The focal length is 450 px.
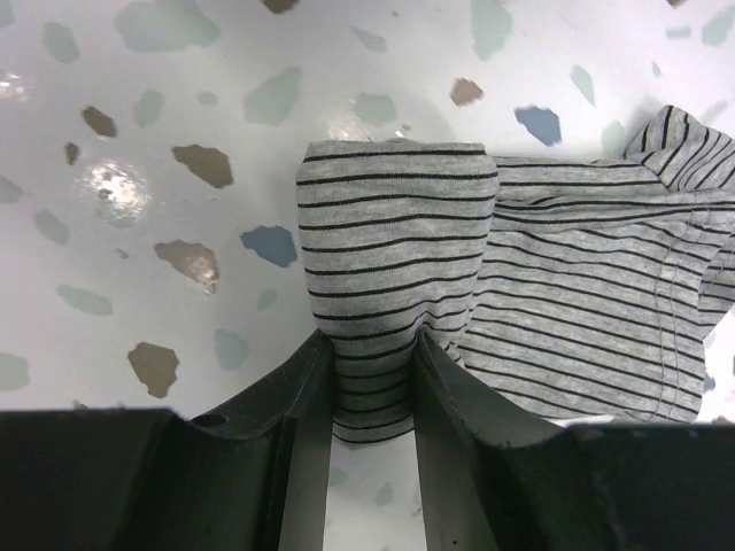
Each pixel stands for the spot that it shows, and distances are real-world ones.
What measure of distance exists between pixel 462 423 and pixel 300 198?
2.88 inches

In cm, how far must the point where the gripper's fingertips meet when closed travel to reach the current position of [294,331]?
2.8

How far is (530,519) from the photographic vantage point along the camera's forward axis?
41 mm

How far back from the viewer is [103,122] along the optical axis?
0.132 metres

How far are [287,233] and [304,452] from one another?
86 millimetres

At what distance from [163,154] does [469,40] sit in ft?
0.343

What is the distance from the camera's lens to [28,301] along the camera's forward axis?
0.453ft

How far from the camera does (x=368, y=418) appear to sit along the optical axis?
13.7cm

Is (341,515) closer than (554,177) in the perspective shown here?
No

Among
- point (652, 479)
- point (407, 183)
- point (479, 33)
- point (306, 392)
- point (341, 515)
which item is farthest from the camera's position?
point (341, 515)

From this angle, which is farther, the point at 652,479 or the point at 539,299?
the point at 539,299

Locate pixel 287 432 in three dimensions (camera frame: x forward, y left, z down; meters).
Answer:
(0.068, 0.014, 0.023)

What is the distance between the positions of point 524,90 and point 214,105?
10.3 cm

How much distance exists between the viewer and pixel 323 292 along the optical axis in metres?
0.124

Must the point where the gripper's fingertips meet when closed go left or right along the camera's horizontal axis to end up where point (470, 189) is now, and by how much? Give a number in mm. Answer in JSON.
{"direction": "right", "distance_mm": 27}

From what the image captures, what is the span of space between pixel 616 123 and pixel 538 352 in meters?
0.089

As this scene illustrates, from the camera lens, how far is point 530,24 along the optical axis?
0.151 meters

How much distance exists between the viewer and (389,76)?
0.145m

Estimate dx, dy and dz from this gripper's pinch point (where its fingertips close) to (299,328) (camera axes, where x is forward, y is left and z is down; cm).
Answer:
(0.7, 2.5, -0.2)

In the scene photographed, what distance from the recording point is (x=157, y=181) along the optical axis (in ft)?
0.455

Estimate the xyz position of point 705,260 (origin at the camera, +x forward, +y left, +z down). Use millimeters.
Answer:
(166, -122, -8)

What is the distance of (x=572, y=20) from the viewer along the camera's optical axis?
0.503 feet

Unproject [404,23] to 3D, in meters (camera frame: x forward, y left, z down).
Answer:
(0.143, -0.009, -0.083)

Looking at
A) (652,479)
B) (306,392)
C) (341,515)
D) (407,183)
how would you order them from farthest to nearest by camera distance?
(341,515), (407,183), (306,392), (652,479)

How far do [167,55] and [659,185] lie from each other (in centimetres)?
16.6

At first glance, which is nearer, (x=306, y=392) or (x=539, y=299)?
(x=306, y=392)

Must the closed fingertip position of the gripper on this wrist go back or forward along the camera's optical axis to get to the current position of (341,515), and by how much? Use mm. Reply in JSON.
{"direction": "forward", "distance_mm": 26}
